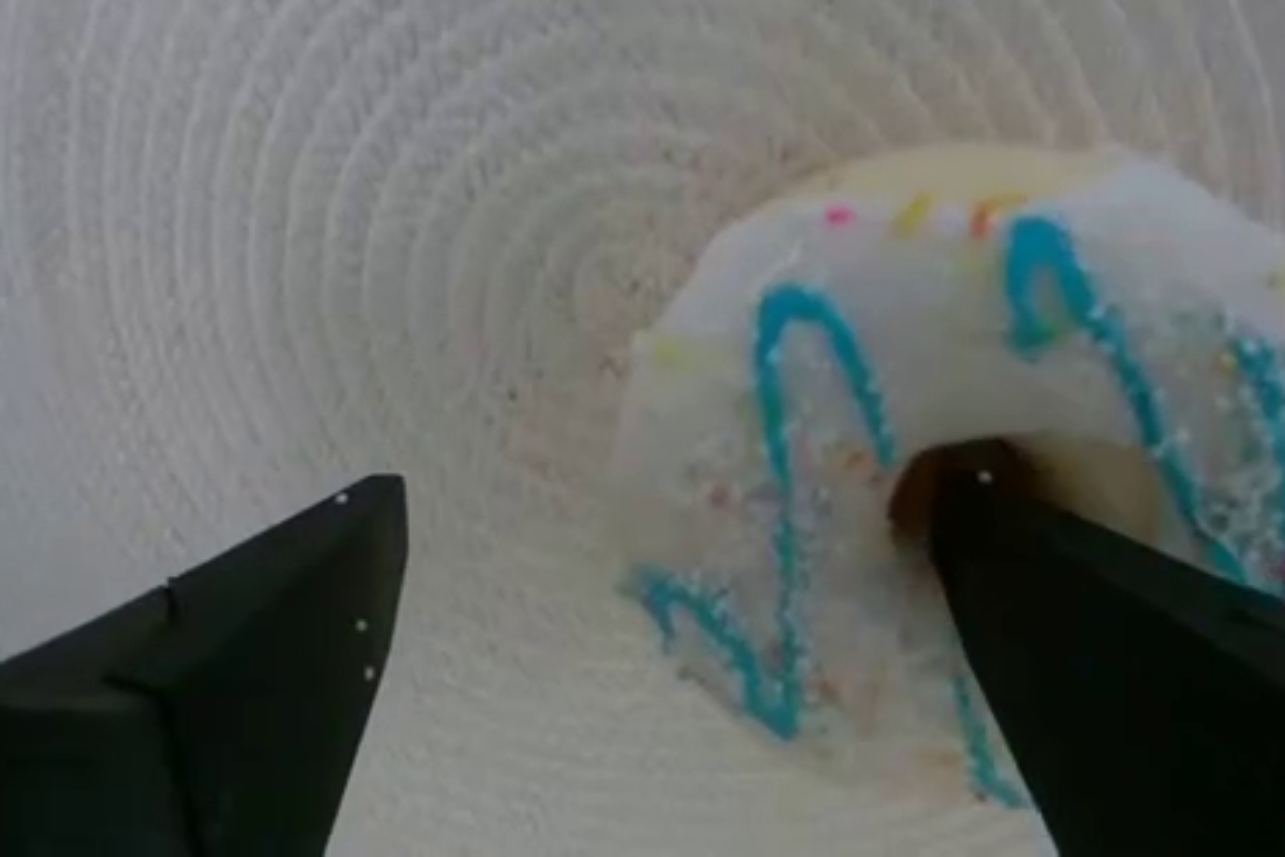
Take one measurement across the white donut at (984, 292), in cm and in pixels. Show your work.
Physical size ~ 7.8 cm
Edges: (680, 659), (1259, 227)
Size in pixels = sqrt((1259 - 680)**2 + (659 - 227)**2) = 722 px
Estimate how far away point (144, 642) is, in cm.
6.5
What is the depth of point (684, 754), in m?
0.15
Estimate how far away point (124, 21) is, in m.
0.12
